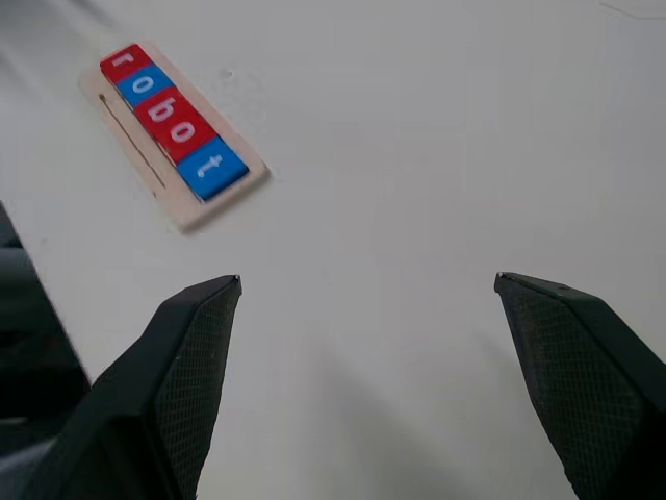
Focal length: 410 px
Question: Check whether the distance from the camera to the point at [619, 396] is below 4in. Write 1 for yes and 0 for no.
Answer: 1

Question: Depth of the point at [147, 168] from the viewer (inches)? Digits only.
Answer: 10

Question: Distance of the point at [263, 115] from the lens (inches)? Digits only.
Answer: 11

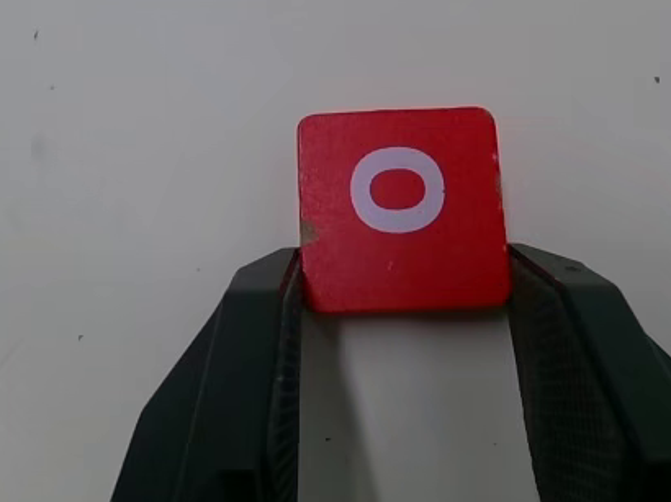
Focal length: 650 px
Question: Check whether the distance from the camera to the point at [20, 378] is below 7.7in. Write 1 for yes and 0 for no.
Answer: 1

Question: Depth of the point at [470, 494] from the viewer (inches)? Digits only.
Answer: 4

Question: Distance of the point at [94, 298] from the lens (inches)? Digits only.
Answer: 5

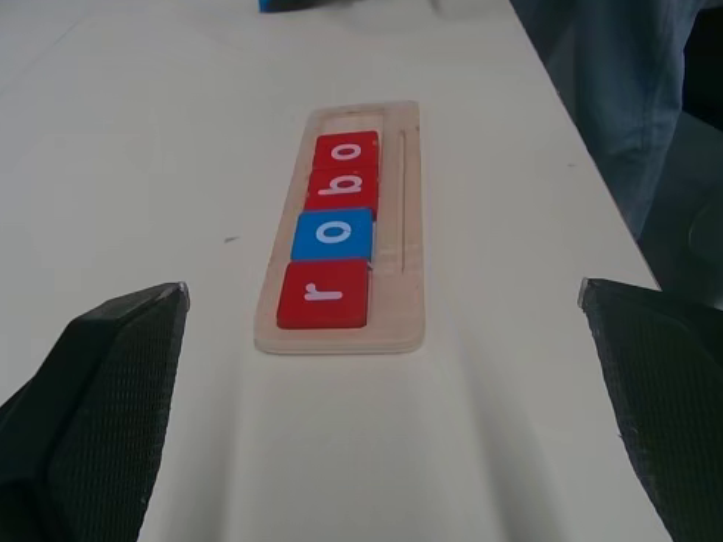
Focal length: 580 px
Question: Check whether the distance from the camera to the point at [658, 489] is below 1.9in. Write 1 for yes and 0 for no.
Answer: 0

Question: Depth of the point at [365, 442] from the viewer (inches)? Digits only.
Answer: 7

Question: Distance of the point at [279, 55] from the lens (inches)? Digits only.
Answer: 15

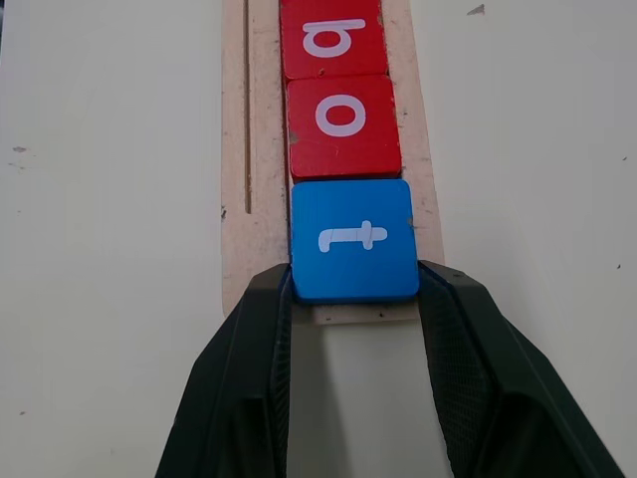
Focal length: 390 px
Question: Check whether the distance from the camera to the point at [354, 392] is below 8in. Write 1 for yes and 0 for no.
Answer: 1

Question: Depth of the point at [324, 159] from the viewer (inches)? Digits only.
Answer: 5

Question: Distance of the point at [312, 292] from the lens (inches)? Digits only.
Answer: 4

